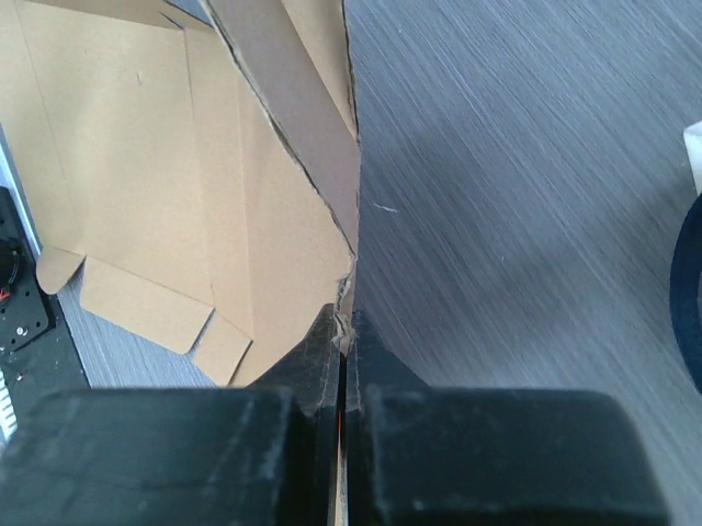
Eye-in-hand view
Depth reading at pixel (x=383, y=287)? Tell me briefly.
The range from the camera to pixel (x=383, y=287) is 39 centimeters.
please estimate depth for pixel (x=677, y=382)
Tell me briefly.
The depth of pixel (x=677, y=382) is 32 centimeters.
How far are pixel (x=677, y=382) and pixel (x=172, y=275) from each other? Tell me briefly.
As the crow flies, pixel (x=677, y=382) to pixel (x=172, y=275) is 45 centimeters.
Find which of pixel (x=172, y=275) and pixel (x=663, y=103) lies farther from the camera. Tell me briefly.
Comparing how far pixel (x=172, y=275) and pixel (x=663, y=103) are from the camera, the farther is pixel (x=172, y=275).
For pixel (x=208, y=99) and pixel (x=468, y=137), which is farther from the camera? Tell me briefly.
Depth comparison of pixel (x=208, y=99) and pixel (x=468, y=137): the farther is pixel (x=468, y=137).
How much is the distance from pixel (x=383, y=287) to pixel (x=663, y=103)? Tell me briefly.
A straight line from pixel (x=383, y=287) to pixel (x=663, y=103) would be 28 centimeters long.
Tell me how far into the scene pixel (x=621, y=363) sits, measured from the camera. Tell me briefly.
Along the camera's viewing axis, pixel (x=621, y=363) is 33 centimeters out.
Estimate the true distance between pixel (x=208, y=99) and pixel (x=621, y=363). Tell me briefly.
As the crow flies, pixel (x=208, y=99) to pixel (x=621, y=363) is 38 centimeters.
